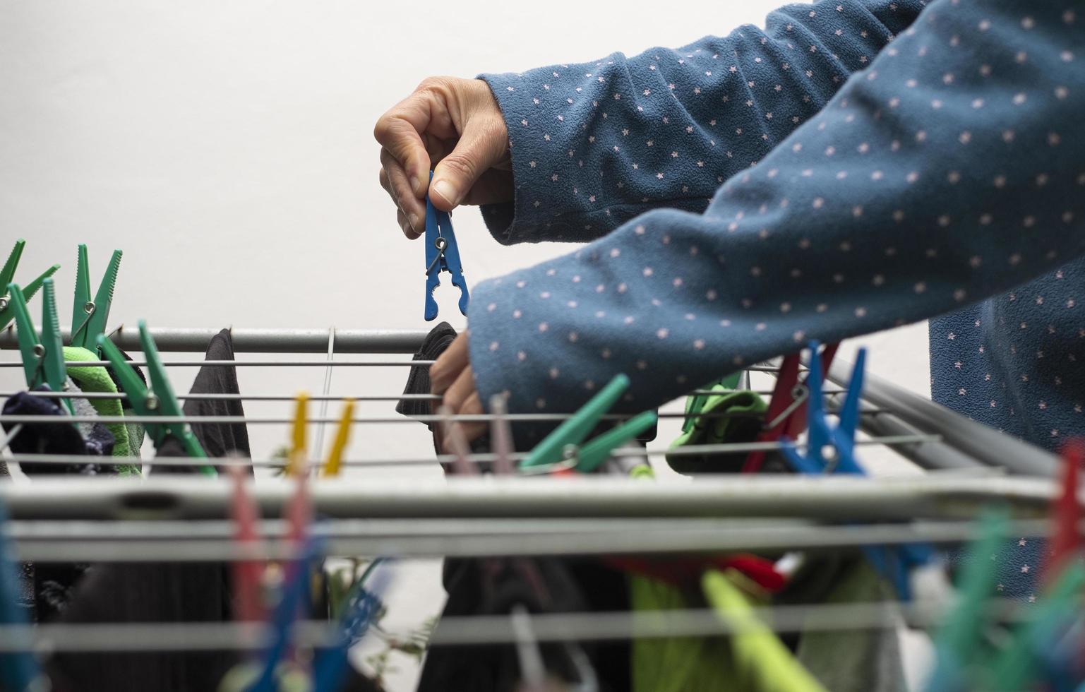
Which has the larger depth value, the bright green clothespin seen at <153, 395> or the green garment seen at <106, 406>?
Looks like the green garment.
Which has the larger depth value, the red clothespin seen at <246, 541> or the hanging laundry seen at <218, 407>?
Looks like the hanging laundry.
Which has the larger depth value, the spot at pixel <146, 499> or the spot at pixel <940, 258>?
Looks like the spot at pixel <940, 258>.
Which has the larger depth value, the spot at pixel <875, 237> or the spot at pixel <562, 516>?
Looks like the spot at pixel <875, 237>.
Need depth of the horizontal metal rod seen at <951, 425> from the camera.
Roughly 0.637 m.
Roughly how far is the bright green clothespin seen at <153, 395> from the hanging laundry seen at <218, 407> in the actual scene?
roughly 0.082 m
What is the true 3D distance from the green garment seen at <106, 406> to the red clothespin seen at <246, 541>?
It's about 0.329 m.
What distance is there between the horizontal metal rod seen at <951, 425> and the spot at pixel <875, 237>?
approx 0.101 m
